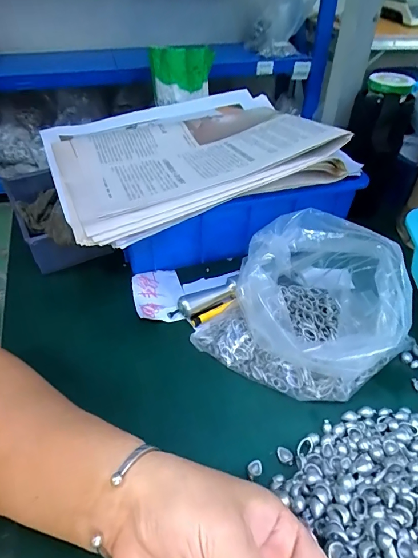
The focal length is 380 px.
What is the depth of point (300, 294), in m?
0.286
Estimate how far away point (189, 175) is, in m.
0.426
